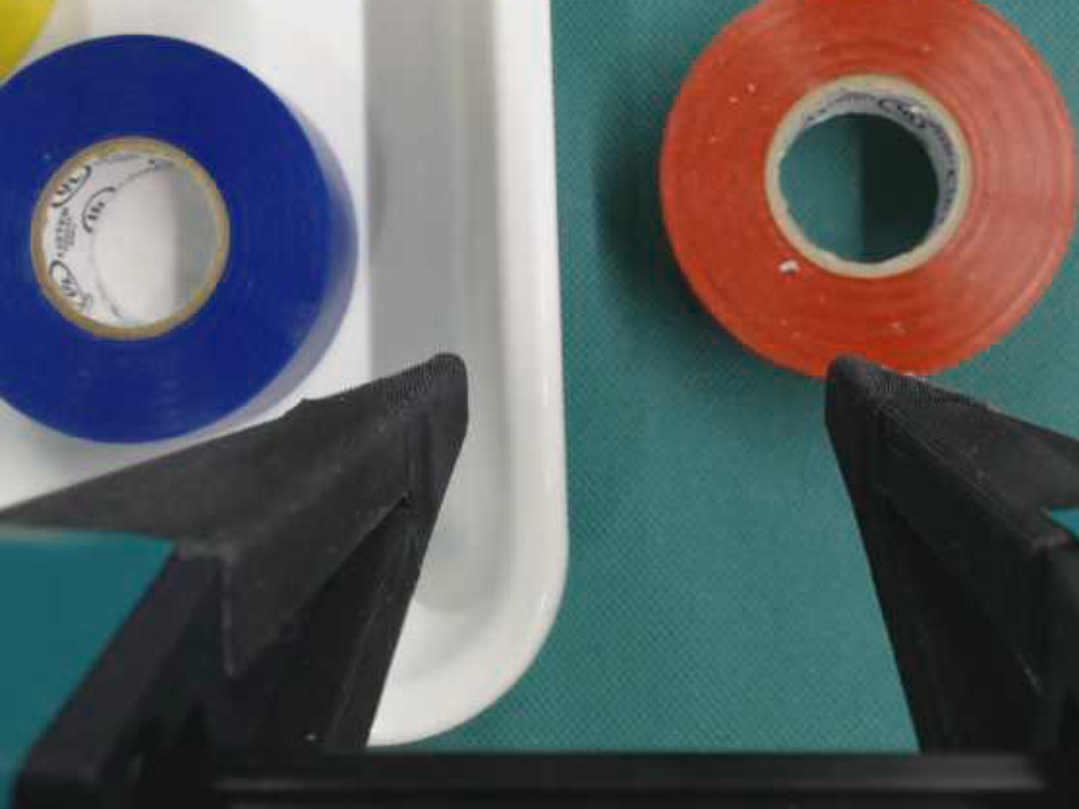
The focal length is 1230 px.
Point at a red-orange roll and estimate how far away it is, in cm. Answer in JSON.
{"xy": [904, 49], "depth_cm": 22.2}
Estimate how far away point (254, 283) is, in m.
0.224
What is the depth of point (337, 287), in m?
0.232
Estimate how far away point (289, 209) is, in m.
0.225
